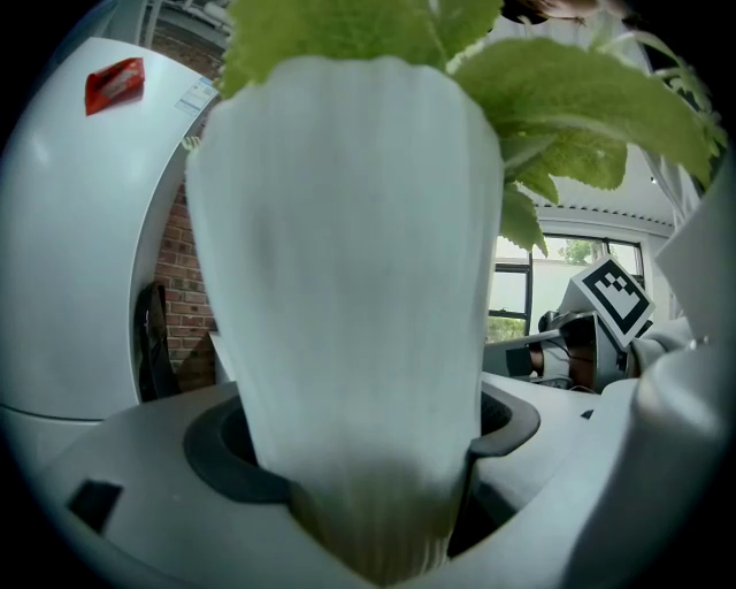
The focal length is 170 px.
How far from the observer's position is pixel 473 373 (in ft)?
0.21

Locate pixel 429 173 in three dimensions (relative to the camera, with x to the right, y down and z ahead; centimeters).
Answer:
(2.2, -4.3, 5.4)

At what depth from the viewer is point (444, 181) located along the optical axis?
5.5 cm

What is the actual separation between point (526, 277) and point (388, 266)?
3.85 meters

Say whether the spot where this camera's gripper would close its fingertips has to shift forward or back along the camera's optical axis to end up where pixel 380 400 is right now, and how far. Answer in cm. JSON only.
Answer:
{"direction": "back", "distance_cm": 4.9}

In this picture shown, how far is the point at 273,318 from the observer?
0.06 metres

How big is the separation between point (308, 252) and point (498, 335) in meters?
3.81

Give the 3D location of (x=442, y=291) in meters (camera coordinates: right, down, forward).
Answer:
(0.027, 0.000, 0.060)

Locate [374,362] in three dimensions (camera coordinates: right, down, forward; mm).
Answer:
(2, 26, 61)

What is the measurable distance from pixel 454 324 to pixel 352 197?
0.06 meters

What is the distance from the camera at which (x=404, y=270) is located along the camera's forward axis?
0.06m

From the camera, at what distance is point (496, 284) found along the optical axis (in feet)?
9.28

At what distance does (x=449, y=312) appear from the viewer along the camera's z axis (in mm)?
62

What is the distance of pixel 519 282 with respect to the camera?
8.716 ft

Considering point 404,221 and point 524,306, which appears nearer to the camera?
point 404,221

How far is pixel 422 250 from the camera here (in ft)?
0.19

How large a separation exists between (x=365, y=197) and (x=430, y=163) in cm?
2.8

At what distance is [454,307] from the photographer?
0.202ft

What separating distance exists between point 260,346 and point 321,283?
34 mm

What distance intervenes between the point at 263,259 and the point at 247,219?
0.02 meters

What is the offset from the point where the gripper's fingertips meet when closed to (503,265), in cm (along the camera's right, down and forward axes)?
(250.3, -55.9, 265.7)

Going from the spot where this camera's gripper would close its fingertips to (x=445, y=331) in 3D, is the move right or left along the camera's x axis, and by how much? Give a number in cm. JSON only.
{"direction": "right", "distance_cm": 2.1}

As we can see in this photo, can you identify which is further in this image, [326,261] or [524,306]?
[524,306]

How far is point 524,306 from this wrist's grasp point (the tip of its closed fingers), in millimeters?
3833

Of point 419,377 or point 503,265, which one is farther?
point 503,265
